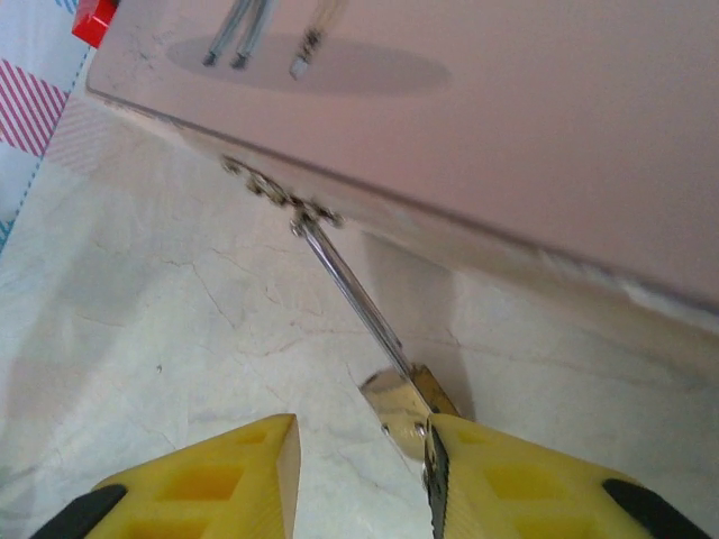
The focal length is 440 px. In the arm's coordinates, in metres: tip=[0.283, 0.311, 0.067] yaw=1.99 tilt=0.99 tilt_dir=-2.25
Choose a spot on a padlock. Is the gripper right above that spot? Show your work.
Padlock: at (407, 402)
Where the gripper would land: (463, 440)
Gap right in the image ≈ -0.009 m
Gap up in the image ≈ 0.010 m
Image right, in the arm's axes = (cos(yaw), sin(yaw)) = (cos(1.99), sin(1.99)) = (-0.407, 0.913)
Image up, in the arm's axes = (-sin(yaw), cos(yaw)) = (-0.913, -0.407)
Move = gap right · image right + gap up · image up = -0.009 · (-0.407, 0.913) + 0.010 · (-0.913, -0.407) = (-0.005, -0.012) m
Goal = tip + move = (0.283, 0.311) + (-0.005, -0.012) = (0.278, 0.299) m
Distance to move = √((-0.005)² + (-0.012)²) = 0.013 m
Lined up (within 0.02 m)? 0.013 < 0.02, so yes
